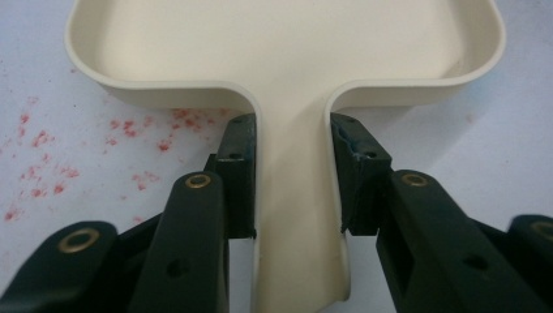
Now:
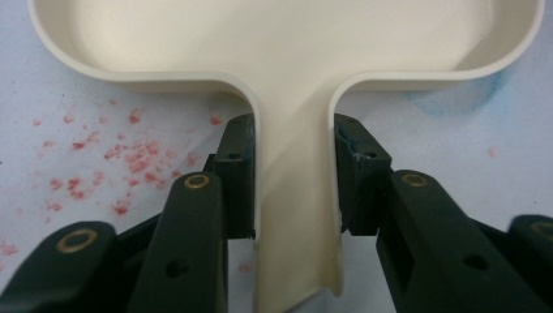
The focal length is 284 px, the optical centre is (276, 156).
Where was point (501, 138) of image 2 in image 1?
[477, 108]
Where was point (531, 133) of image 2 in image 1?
[501, 105]
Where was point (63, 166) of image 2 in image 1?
[121, 111]
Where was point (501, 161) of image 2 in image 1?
[477, 126]
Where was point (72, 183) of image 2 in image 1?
[127, 124]
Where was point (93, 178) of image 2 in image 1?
[144, 121]
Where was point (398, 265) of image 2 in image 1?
on the gripper
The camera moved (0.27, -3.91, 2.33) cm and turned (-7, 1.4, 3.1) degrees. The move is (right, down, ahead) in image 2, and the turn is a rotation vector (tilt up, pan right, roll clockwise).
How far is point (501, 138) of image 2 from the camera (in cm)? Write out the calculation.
Same point in image 1: (477, 108)
Lens distortion: small
Corrected for the turn = (477, 108) rotated by (7, -1.4, -3.1) degrees = (469, 62)
Shift in y = 62 - 138 = -76 px
Pixels from centre = 62 - 156 = -94 px
Depth = (focal length * move down - pixels from centre * move ahead) / shift = (284 * (-3.91) - (-94) * 2.33) / (-76) = (-1110.44 - (-219.02)) / (-76) = -891.42 / (-76) = 11.7 cm
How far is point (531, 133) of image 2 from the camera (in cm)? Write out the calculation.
Same point in image 1: (501, 105)
Lens distortion: small
Corrected for the turn = (501, 105) rotated by (7, -1.4, -3.1) degrees = (493, 57)
Shift in y = 57 - 133 = -76 px
Pixels from centre = 57 - 156 = -99 px
Depth = (focal length * move down - pixels from centre * move ahead) / shift = (284 * (-3.91) - (-99) * 2.33) / (-76) = (-1110.44 - (-230.67)) / (-76) = -879.77 / (-76) = 11.6 cm
